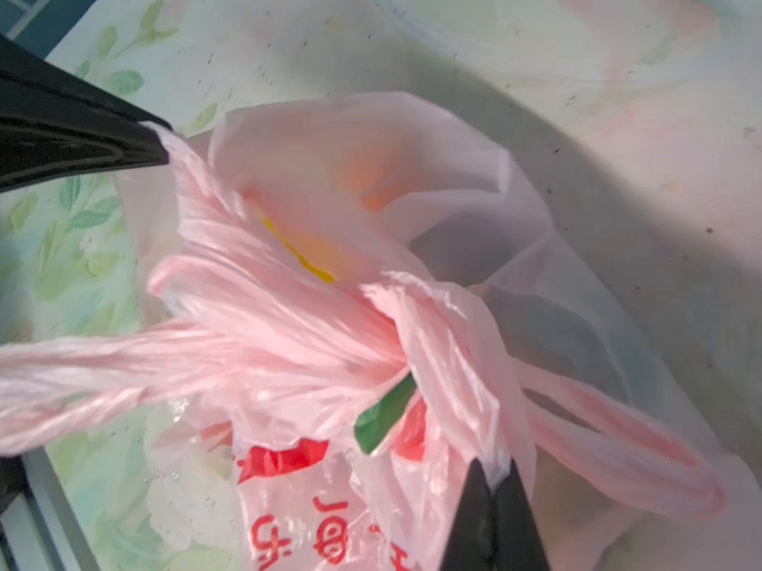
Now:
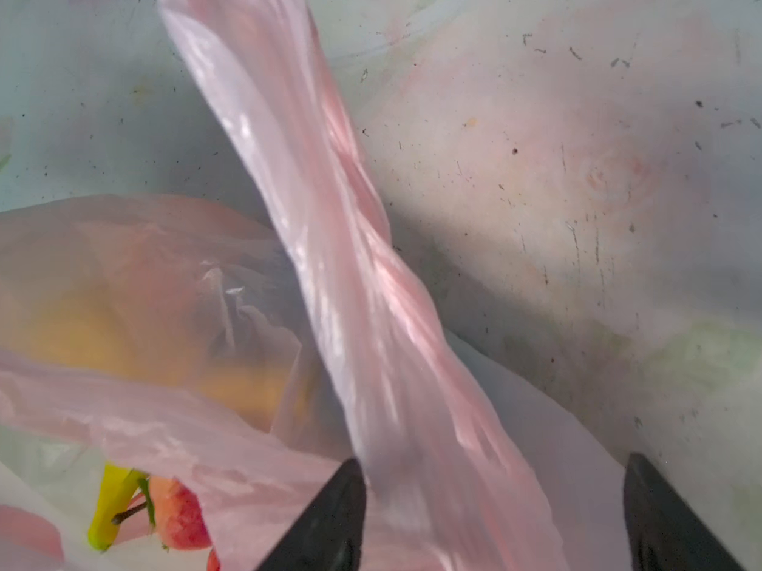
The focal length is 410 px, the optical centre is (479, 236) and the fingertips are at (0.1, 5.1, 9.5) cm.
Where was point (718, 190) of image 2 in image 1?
out of view
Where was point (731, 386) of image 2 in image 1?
out of view
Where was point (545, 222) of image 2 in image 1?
[723, 309]
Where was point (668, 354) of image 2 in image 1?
out of view
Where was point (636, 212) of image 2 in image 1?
out of view
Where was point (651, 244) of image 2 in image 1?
out of view
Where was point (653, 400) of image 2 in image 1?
out of view
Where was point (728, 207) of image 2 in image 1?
out of view
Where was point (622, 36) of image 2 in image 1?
out of view
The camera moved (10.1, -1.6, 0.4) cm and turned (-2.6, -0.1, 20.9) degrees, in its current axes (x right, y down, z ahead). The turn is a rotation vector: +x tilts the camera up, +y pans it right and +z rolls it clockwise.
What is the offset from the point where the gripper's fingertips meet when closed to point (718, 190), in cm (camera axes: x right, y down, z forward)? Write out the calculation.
In image 1: out of view, so can't triangulate
Depth by eye ≈ 19.6 cm
Right of the camera = (x - centre x) · depth / focal length = (718 - 479) · 19.6 / 410 = 11.4 cm
Down from the camera = (y - centre y) · depth / focal length = (190 - 236) · 19.6 / 410 = -2.2 cm
From the fingertips = (right, down, depth) - fingertips = (11.4, -2.2, 19.6) - (0.1, 5.1, 9.5) = (11.3, -7.3, 10.1) cm
Between the fingers? no
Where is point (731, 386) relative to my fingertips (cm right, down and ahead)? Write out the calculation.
In image 1: out of view, so can't triangulate
Depth by eye ≈ 18.4 cm
Right of the camera ≈ 11.3 cm
Down from the camera ≈ 6.3 cm
From the fingertips = (right, down, depth) - fingertips = (11.3, 6.3, 18.4) - (0.1, 5.1, 9.5) = (11.2, 1.2, 8.9) cm
Between the fingers? no
